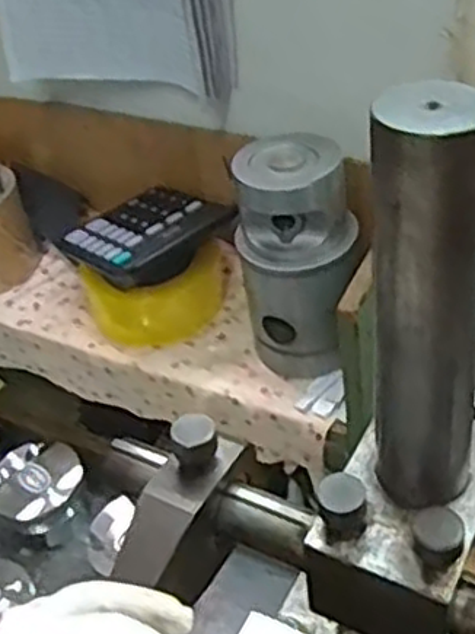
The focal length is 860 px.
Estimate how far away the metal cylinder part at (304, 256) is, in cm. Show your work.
Opposite edges: (274, 135), (321, 376)
Physical size ≈ 18.7 cm
Size in the image = √((321 − 274)² + (376 − 135)²) = 246 px
Distance from the camera = focal length × physical size / size in the image = 860 × 18.7 / 246 = 65.4 cm
